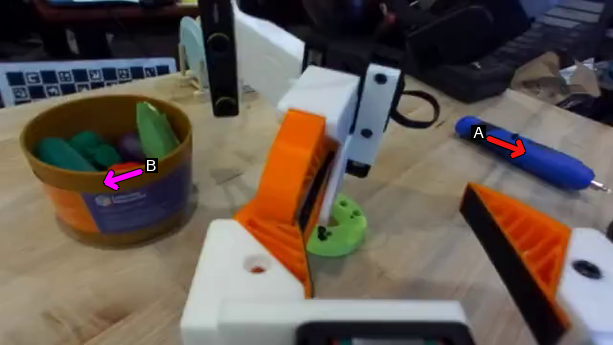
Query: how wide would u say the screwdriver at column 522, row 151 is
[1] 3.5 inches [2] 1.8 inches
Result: [2]
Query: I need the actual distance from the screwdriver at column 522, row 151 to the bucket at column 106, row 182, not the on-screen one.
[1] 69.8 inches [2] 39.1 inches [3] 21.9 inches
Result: [3]
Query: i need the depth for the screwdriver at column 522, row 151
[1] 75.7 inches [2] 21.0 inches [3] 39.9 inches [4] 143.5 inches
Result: [2]
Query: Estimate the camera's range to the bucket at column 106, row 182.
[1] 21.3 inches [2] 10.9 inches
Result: [2]
